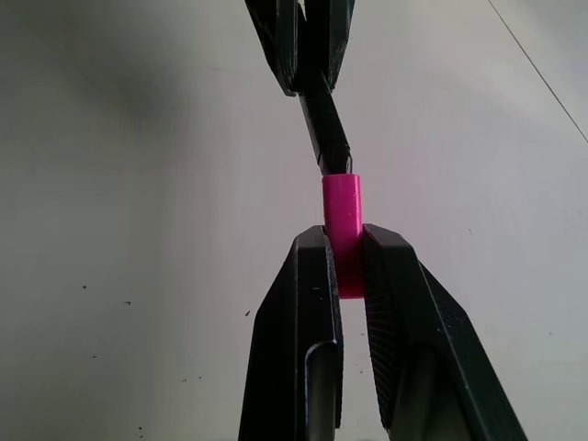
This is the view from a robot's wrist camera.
farther from camera (the cap near column 342, row 220 vs the spot at pixel column 182, row 211): spot at pixel column 182, row 211
the spot at pixel column 358, row 213 depth from viewpoint (centimetres): 9.2
nearer to lens (the spot at pixel column 517, row 68 / the spot at pixel column 322, row 152): spot at pixel column 322, row 152
measured distance the spot at pixel column 311, row 301 to the cap near column 342, row 220 (centimetres): 3.2
camera range to the spot at pixel column 354, row 261 (centimetres): 9.1
viewer distance to the spot at pixel column 311, row 301 (centimetres): 6.5
